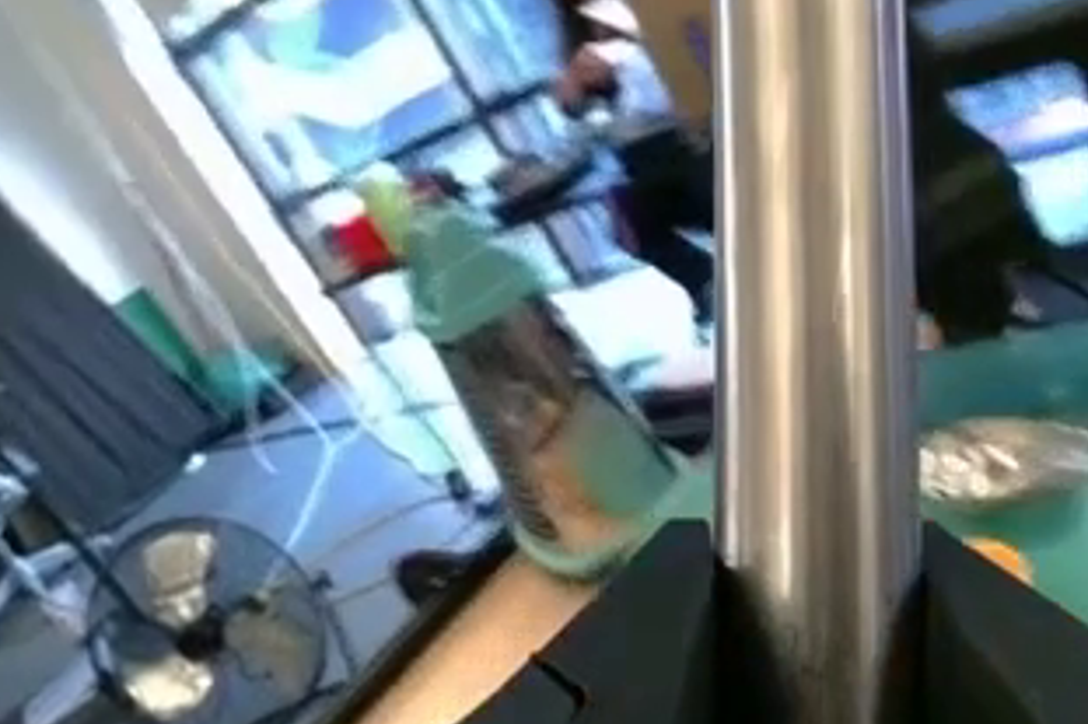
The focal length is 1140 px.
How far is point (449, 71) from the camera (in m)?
4.194
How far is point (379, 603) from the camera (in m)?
2.871
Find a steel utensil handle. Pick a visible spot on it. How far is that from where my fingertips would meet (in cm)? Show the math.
Where the fingertips would meet: at (797, 572), depth ≈ 11.0 cm
Steel utensil handle: at (809, 190), depth ≈ 9.1 cm
Ahead = object depth - fingertip depth = 9.1 - 11.0 = -1.9 cm
Right of the fingertips ≈ -0.1 cm
Down from the fingertips ≈ -3.4 cm
Distance = √(ahead² + right² + down²) = √((-1.9)² + (-0.1)² + (-3.4)²) = 3.9 cm
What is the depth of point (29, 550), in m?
3.403
